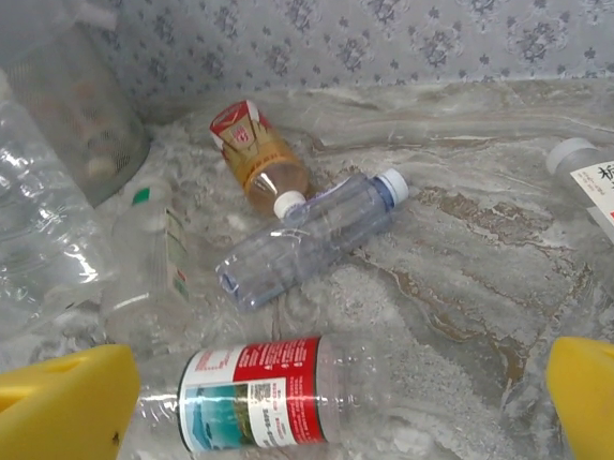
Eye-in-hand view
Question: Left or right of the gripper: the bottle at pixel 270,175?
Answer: Left.

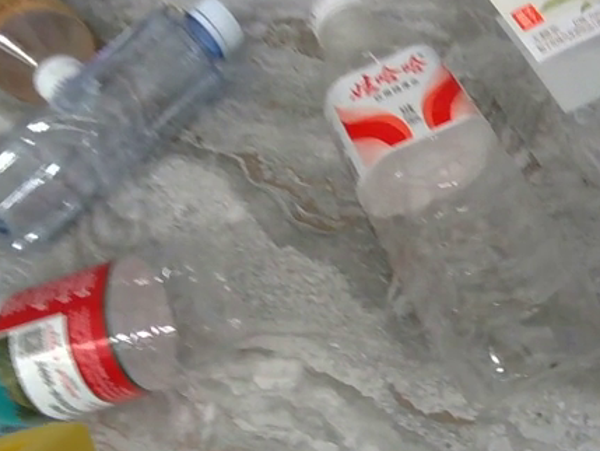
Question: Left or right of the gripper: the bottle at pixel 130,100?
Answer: Left.

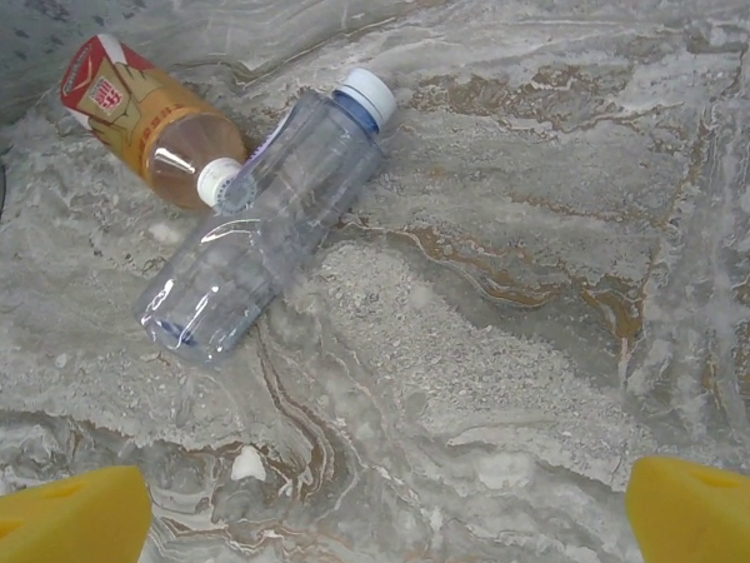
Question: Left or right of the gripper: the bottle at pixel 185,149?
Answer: Left.

